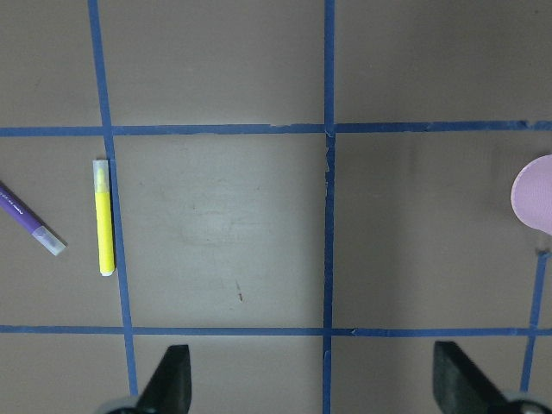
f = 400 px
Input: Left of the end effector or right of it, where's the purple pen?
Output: left
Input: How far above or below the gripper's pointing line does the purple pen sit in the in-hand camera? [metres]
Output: 0.029 up
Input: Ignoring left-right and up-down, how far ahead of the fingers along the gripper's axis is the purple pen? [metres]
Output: 0.292
